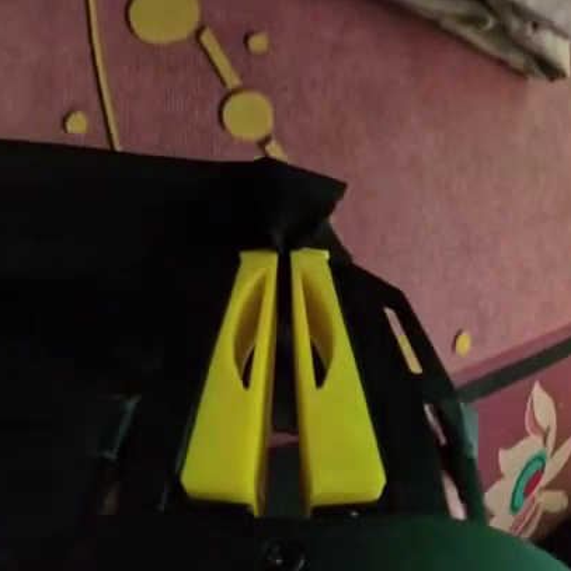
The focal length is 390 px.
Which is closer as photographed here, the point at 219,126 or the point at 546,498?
the point at 219,126

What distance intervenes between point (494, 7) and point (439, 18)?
57mm

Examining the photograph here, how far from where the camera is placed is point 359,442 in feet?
0.23

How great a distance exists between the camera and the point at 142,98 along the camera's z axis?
0.865ft

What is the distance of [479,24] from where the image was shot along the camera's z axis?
0.31m

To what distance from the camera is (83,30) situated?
9.72 inches

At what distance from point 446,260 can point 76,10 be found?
0.38 meters

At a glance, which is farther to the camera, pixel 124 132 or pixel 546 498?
pixel 546 498

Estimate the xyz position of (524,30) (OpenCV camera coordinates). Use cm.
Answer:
(23.2, -24.0, 28.9)

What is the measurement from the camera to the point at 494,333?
1.135 ft

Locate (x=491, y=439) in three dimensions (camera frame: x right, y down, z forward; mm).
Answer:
(206, 157, 352)

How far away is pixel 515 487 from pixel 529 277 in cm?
23.5

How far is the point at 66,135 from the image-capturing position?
0.822ft

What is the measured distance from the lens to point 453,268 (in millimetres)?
332

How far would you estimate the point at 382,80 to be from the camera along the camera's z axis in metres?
0.31

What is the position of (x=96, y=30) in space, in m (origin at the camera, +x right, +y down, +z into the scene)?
(-0.150, -0.199, 0.250)

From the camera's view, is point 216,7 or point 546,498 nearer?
point 216,7

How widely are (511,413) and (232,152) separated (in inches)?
14.32

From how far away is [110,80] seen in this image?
0.26 metres

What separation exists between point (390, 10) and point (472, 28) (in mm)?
87

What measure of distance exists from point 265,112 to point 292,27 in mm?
87
